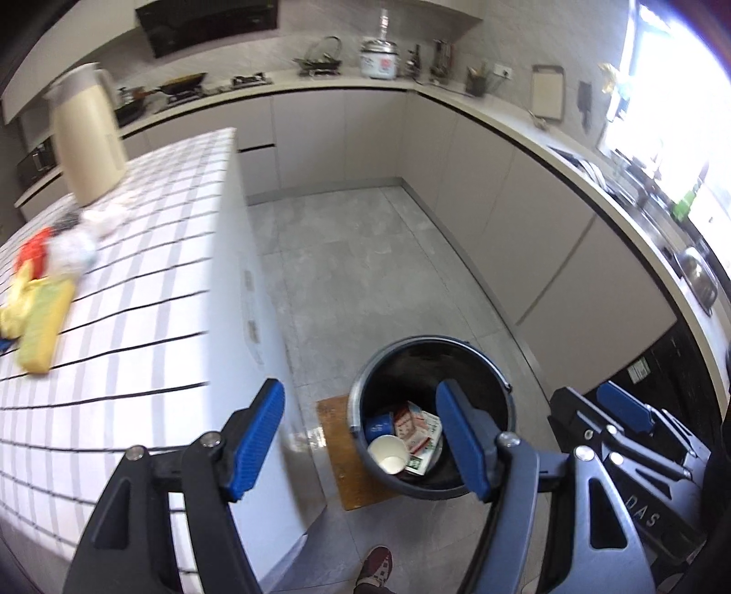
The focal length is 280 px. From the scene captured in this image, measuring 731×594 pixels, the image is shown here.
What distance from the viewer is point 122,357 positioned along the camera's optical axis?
0.153 metres

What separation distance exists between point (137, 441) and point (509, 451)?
0.198 metres

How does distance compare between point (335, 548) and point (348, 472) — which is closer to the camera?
point (348, 472)

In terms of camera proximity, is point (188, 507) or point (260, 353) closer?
point (188, 507)

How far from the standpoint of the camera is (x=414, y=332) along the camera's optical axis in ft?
4.012

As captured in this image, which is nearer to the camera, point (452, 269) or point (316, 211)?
point (452, 269)

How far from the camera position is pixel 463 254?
1464mm

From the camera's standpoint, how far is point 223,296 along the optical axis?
0.805 feet

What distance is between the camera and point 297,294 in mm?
1306

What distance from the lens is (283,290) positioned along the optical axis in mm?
1316

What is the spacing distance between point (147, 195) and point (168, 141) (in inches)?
55.24

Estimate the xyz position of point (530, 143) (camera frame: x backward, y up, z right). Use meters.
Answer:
(-0.762, 0.630, 0.655)

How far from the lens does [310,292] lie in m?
1.316

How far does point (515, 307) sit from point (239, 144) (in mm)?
1744

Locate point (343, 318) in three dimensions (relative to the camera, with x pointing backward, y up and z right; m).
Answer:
(-1.247, -0.036, -0.061)

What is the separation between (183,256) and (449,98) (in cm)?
150.2

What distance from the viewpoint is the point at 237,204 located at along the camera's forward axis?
435 mm
